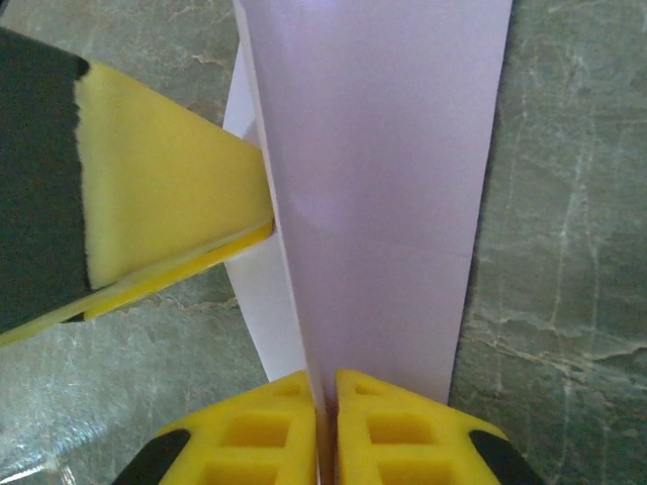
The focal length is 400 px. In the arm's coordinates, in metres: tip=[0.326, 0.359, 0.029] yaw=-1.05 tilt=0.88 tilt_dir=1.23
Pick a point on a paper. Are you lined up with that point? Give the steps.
Paper: pixel (384, 153)
Spot straight below the gripper: (352, 381)
Offset right in the image: about 0.016 m
Offset up in the image: about 0.056 m
Image right, in the arm's axes = (cos(yaw), sin(yaw)) = (cos(-1.05), sin(-1.05)) = (0.498, -0.867)
Image up, in the arm's axes = (-sin(yaw), cos(yaw)) = (0.867, 0.498)
Move = offset right * image right + offset up * image up = 0.016 * (0.498, -0.867) + 0.056 * (0.867, 0.498) = (0.057, 0.014) m
Goal = tip + move = (0.326, 0.359) + (0.057, 0.014) = (0.383, 0.373) m
Length of the move = sqrt(0.057^2 + 0.014^2) = 0.059 m
Lined up (within 0.02 m)? 0.059 >= 0.02, so no
